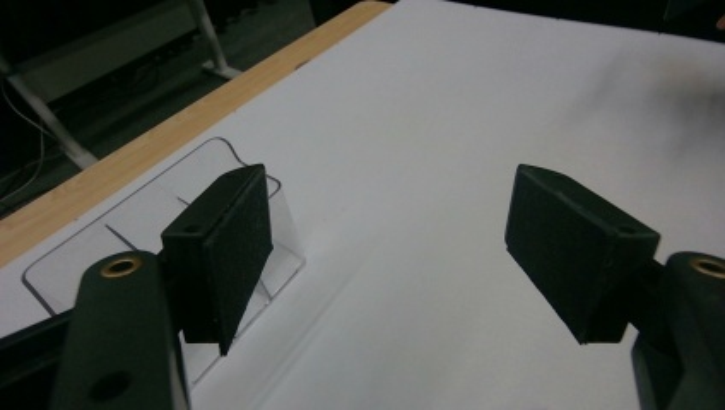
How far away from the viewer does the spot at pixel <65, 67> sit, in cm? approx. 139.6 cm
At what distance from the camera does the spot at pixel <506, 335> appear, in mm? approx. 248 mm
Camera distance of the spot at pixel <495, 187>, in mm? approx. 338 mm
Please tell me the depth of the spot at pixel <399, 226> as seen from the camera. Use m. approx. 0.318 m
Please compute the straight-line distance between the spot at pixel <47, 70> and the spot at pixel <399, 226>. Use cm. approx. 166.1 cm
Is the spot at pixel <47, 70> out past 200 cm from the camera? no
